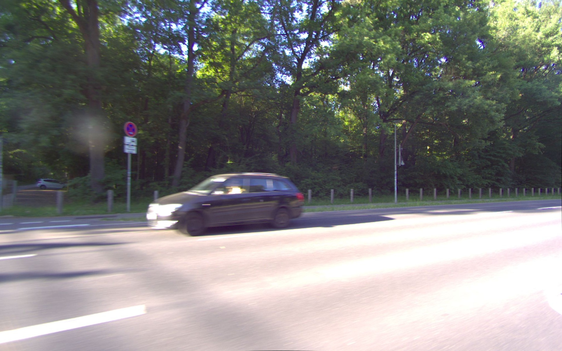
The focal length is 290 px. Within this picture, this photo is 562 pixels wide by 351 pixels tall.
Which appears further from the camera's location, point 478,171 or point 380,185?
point 478,171

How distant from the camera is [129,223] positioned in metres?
8.06

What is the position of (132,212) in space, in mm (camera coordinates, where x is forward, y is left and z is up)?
(11114, 5825, -1299)

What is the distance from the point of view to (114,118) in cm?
1413

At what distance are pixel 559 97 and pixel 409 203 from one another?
71.1 ft

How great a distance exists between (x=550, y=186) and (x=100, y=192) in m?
48.6

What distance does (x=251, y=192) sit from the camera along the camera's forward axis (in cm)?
773

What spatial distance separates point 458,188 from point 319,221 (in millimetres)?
24830

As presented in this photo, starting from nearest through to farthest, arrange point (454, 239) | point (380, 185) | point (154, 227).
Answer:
point (454, 239)
point (154, 227)
point (380, 185)

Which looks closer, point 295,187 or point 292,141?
point 295,187

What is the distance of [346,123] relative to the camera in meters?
38.5

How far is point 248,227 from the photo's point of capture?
306 inches

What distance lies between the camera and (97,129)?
47.0 ft

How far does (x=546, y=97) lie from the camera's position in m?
24.6

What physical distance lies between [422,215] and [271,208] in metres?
6.29

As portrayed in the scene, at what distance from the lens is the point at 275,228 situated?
7.62 m

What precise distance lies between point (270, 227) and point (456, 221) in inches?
253

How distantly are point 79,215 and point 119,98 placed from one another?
5.16 m

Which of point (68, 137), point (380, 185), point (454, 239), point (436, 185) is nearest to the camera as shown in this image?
point (454, 239)

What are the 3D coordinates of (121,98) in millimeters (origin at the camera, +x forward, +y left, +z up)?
(12500, 6994, 3288)

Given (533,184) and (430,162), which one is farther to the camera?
(533,184)

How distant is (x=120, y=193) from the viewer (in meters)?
15.1

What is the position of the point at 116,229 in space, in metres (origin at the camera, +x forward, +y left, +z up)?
(7.24, 4.18, -1.25)
